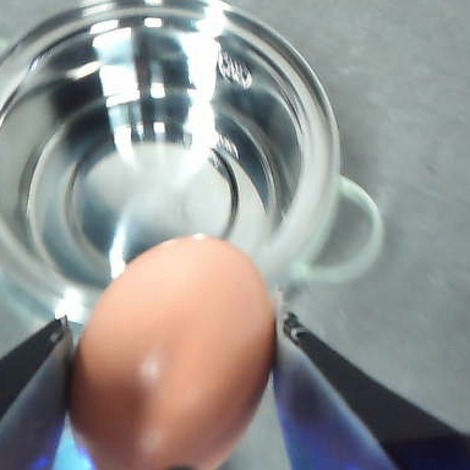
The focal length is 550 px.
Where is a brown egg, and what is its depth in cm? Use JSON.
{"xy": [175, 354], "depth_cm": 10.8}
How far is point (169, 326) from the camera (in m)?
0.111
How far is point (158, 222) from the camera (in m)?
0.437
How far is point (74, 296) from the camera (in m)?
0.310
